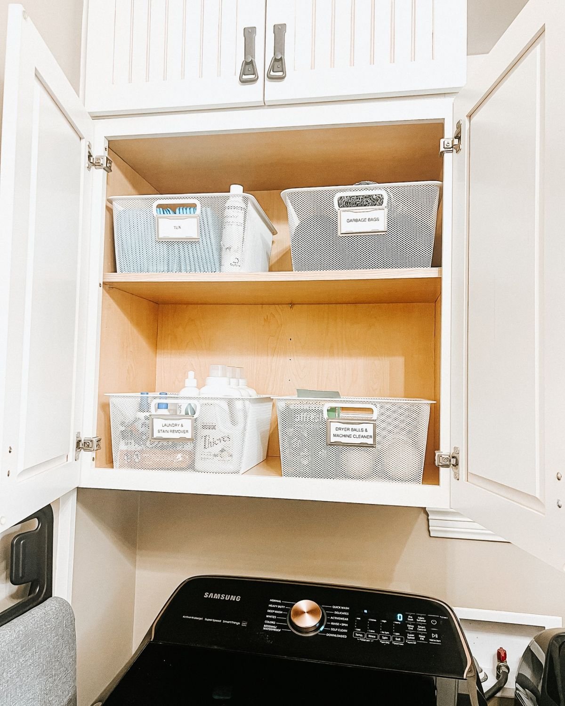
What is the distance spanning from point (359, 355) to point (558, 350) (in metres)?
0.70

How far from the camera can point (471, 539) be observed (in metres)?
1.22

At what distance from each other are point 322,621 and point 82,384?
64 centimetres

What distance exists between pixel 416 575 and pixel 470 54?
1.34 metres

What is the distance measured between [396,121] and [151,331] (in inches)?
29.8

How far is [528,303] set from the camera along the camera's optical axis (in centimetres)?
66

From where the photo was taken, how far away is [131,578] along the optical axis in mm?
1340

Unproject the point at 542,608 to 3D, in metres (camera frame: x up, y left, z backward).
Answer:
(-0.58, -0.59, -1.18)

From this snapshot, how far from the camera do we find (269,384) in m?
1.31

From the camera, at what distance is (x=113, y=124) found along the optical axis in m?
1.03

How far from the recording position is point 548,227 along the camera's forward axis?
2.02 feet

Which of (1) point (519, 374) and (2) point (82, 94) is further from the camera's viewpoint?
(2) point (82, 94)

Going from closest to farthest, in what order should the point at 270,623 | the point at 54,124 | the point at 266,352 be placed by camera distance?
the point at 54,124 → the point at 270,623 → the point at 266,352

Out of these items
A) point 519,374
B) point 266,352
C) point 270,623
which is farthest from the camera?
point 266,352

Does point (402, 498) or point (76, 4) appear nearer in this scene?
point (402, 498)

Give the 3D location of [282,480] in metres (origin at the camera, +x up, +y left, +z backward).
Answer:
(-0.23, 0.00, -0.94)

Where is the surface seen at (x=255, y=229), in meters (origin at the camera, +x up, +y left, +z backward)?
(0.26, 0.06, -1.08)

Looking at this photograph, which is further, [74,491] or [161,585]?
[161,585]

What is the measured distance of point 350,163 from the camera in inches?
44.9

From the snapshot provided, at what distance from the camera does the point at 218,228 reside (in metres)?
1.03

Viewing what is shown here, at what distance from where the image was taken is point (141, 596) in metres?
1.36

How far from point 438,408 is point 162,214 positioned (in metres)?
0.73

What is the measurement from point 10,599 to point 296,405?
0.60m
